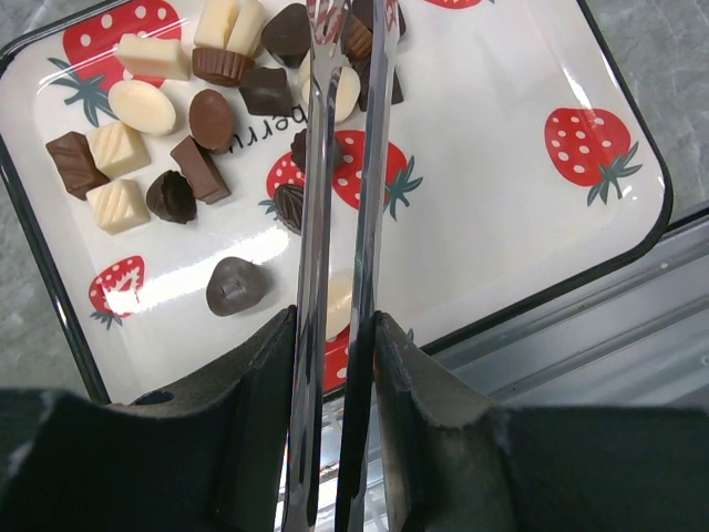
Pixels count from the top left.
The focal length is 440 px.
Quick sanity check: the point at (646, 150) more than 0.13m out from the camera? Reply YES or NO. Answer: YES.
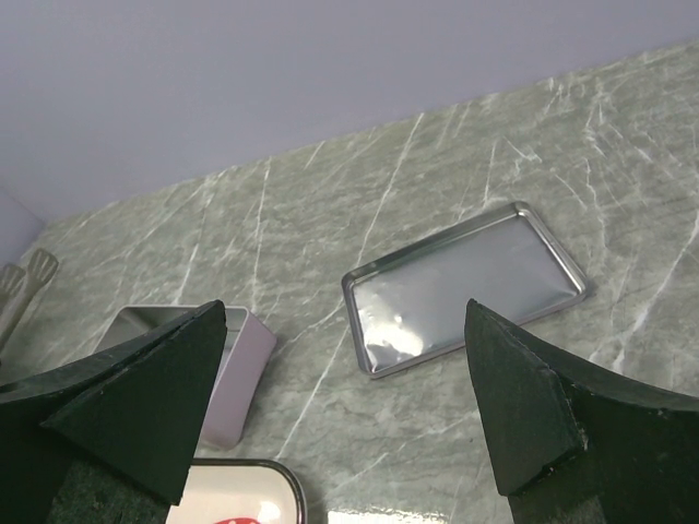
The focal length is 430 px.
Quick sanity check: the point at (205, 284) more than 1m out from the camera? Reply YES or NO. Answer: NO.
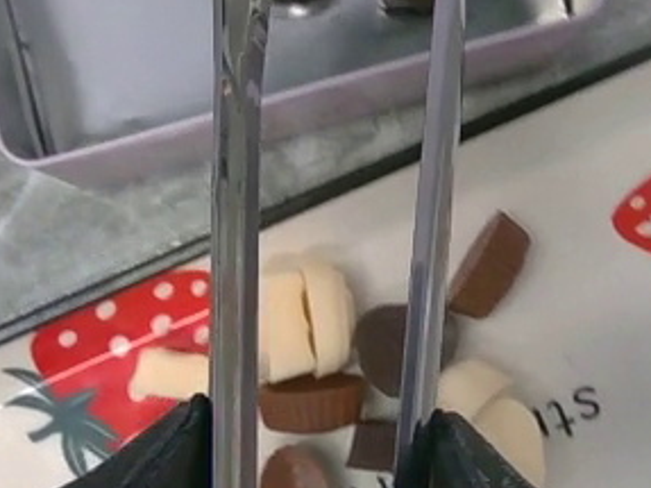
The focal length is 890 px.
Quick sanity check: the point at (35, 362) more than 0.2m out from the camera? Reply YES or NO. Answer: YES.
